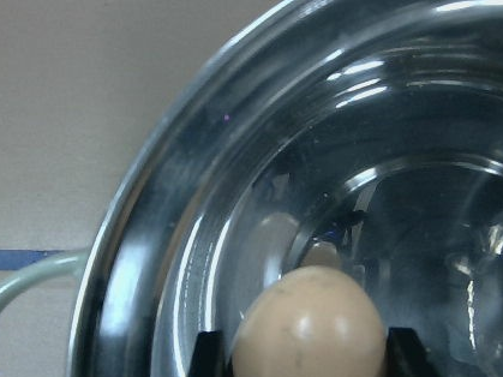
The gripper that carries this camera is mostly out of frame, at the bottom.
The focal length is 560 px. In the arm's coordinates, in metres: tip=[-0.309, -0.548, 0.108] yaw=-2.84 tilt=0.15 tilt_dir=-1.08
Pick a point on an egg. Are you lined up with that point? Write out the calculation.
Egg: at (310, 342)
Going straight down, the gripper lands at: (304, 364)
Gap right in the image ≈ 0.001 m
Gap up in the image ≈ 0.011 m
Image right, in the arm's axes = (cos(yaw), sin(yaw)) = (cos(-2.84), sin(-2.84)) = (-0.955, -0.297)
Image up, in the arm's axes = (-sin(yaw), cos(yaw)) = (0.297, -0.955)
Move = gap right * image right + gap up * image up = 0.001 * (-0.955, -0.297) + 0.011 * (0.297, -0.955) = (0.002, -0.011) m
Goal = tip + move = (-0.309, -0.548) + (0.002, -0.011) = (-0.307, -0.559) m
Distance to move = sqrt(0.002^2 + (-0.011)^2) = 0.011 m
Lined up (within 0.02 m)? 0.011 < 0.02, so yes
